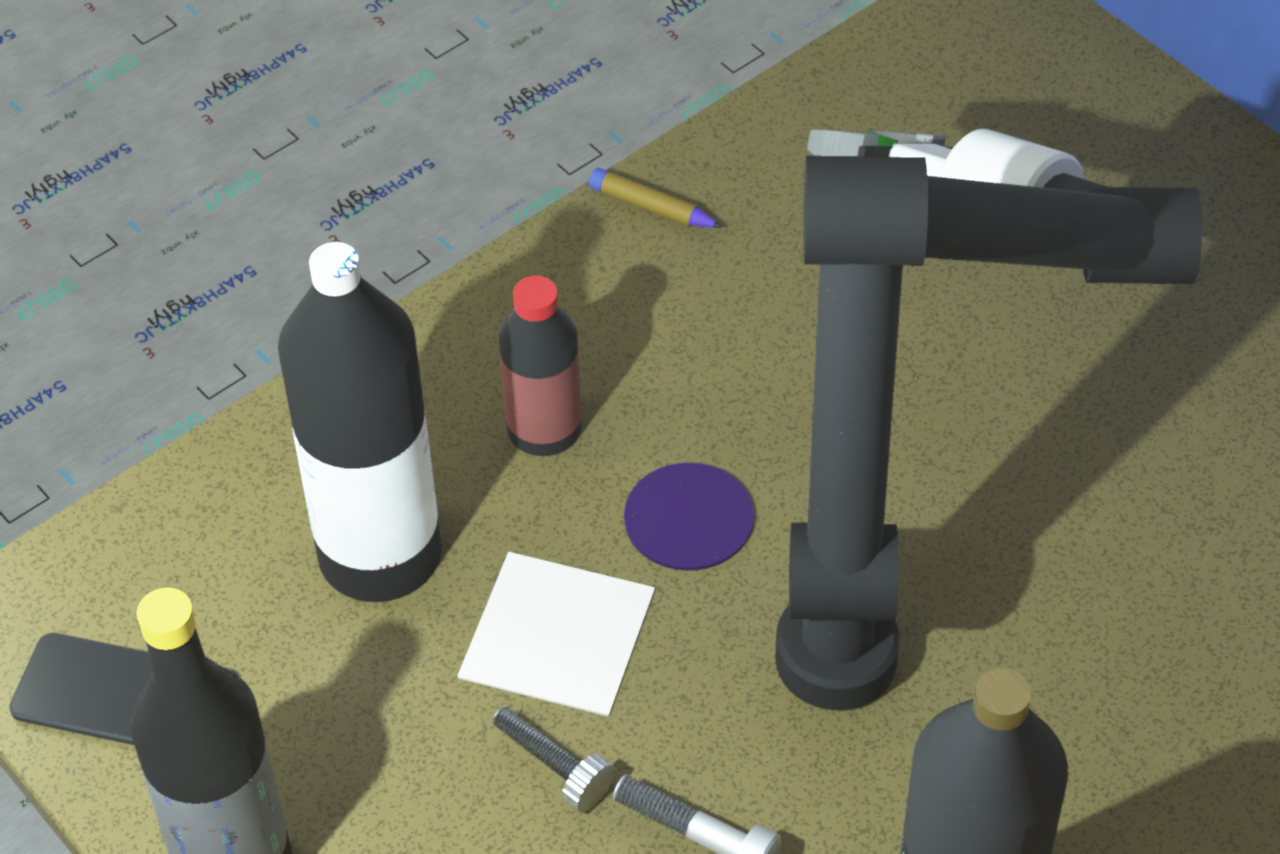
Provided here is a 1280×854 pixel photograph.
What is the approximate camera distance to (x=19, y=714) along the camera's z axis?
1.815 metres

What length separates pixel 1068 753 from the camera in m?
1.794

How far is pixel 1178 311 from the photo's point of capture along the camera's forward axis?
2029mm

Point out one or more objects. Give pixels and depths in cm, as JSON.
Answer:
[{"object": "bottle", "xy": [540, 371], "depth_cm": 187.6}, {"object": "bolt", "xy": [694, 821], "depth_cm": 173.4}]

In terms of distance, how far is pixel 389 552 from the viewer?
1833 mm

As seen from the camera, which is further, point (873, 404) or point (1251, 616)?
point (1251, 616)

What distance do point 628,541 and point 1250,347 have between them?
1.627ft

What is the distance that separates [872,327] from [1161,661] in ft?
1.310

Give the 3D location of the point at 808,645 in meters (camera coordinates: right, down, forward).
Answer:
(0.113, 0.147, 1.803)

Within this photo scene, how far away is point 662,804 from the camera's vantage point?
1.744m

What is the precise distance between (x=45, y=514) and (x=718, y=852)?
1.162 meters

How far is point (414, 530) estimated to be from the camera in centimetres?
183.2

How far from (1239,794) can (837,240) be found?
510 millimetres

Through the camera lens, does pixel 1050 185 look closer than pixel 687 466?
Yes

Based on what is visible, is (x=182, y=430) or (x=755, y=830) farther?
(x=182, y=430)

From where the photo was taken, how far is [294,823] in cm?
177.0

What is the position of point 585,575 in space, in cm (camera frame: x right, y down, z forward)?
(-3.8, 10.4, 188.5)

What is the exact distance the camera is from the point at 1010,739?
57.88 inches
